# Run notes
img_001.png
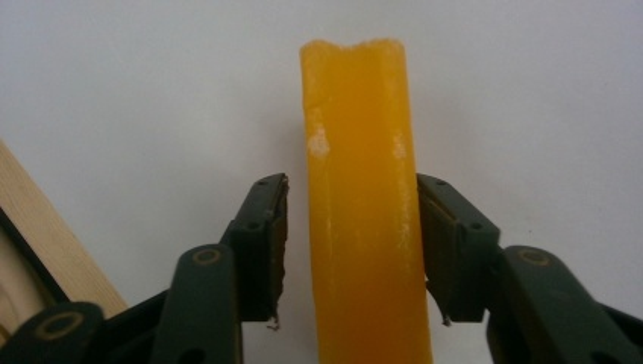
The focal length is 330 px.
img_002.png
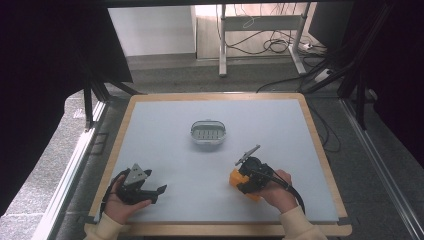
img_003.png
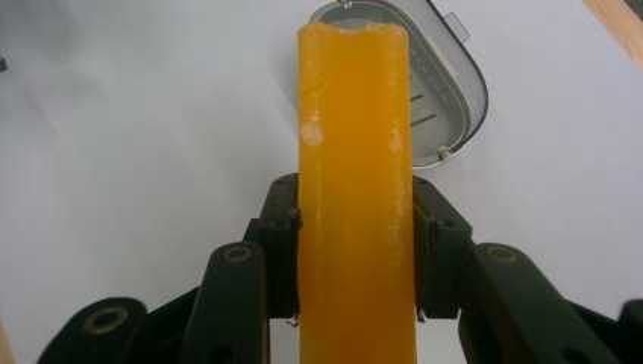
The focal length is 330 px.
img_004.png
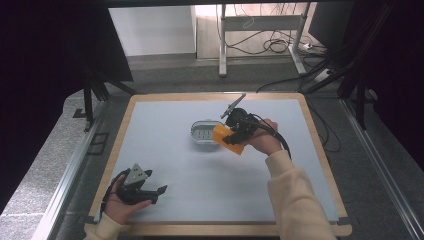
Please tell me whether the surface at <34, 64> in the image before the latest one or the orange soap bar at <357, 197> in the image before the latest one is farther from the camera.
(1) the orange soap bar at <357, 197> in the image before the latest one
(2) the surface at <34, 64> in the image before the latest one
(2)
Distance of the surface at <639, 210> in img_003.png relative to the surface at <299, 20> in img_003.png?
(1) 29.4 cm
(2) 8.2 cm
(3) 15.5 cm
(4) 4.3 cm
(1)
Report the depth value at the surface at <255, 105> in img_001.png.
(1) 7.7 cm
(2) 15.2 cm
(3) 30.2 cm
(2)
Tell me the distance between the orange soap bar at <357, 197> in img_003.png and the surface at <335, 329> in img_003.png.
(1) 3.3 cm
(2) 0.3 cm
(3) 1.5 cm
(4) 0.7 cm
(1)
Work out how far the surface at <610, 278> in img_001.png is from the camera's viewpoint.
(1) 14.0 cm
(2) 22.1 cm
(1)
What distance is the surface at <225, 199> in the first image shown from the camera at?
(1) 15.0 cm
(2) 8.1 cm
(1)
